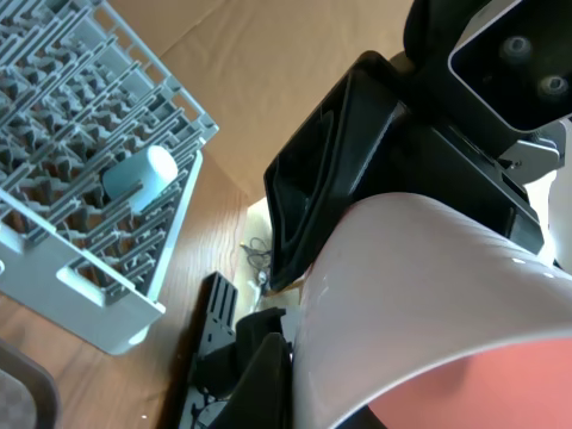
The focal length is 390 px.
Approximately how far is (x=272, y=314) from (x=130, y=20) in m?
0.682

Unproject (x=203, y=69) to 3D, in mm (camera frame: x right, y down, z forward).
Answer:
(-182, -319, 854)

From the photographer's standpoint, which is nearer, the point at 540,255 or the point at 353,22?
the point at 540,255

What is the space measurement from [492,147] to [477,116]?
0.016m

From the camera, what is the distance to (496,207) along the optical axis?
151 millimetres

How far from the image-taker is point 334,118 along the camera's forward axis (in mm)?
136

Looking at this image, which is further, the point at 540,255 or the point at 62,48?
the point at 62,48

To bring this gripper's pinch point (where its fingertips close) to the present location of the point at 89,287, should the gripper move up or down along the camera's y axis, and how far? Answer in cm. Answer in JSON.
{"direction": "down", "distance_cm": 4.3}

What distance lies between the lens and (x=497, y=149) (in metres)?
0.160

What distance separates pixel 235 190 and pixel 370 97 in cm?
86.4

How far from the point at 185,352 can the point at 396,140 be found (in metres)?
0.509

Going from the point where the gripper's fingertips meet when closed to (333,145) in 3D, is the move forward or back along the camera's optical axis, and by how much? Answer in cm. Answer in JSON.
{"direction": "forward", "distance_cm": 3.6}

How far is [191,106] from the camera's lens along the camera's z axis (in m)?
0.821

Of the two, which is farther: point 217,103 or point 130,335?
point 217,103

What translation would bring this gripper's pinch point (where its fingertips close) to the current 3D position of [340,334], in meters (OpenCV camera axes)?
(0.009, -0.012, -0.025)

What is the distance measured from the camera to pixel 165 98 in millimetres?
767

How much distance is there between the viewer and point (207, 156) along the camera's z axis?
3.117 feet

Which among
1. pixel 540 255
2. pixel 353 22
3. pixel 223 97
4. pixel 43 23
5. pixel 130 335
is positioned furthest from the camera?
pixel 223 97

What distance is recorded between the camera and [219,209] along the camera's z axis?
0.862 meters

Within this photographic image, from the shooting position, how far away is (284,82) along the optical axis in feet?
2.839

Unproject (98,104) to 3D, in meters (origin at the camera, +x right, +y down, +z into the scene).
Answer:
(-0.272, -0.160, 0.565)

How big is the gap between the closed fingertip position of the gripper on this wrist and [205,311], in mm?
556

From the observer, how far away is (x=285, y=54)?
0.831 m

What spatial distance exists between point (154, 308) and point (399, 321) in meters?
0.403

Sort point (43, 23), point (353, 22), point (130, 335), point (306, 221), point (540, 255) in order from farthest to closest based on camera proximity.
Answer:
1. point (353, 22)
2. point (43, 23)
3. point (130, 335)
4. point (540, 255)
5. point (306, 221)

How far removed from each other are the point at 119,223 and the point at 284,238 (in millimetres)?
509

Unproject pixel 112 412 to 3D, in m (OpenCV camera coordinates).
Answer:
(-0.191, 0.218, 0.426)
